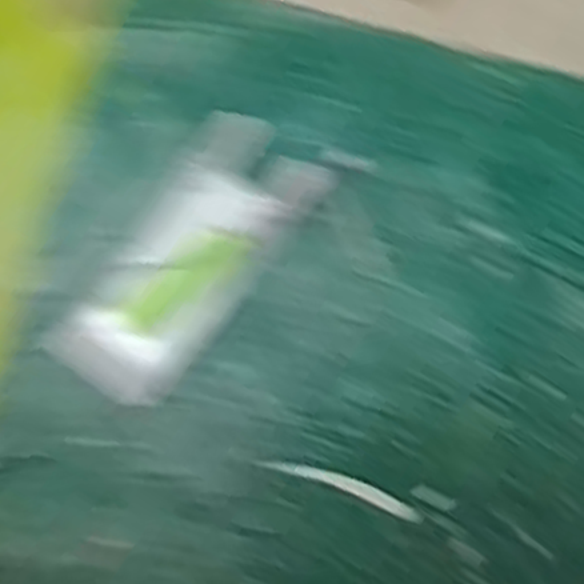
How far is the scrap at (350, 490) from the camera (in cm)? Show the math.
Opposite edges: (268, 461), (421, 519)
Physical size: about 5.8 cm
Size in the image = sqrt((421 - 268)^2 + (519 - 461)^2) = 164 px
Focal length: about 1010 px
Depth = focal length * physical size / size in the image = 1010 * 5.8 / 164 = 35.7 cm
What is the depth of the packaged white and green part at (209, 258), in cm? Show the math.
Opposite edges: (273, 130), (85, 382)
Physical size: about 11.7 cm
Size in the image = sqrt((273 - 85)^2 + (382 - 130)^2) = 314 px
Depth = focal length * physical size / size in the image = 1010 * 11.7 / 314 = 37.6 cm
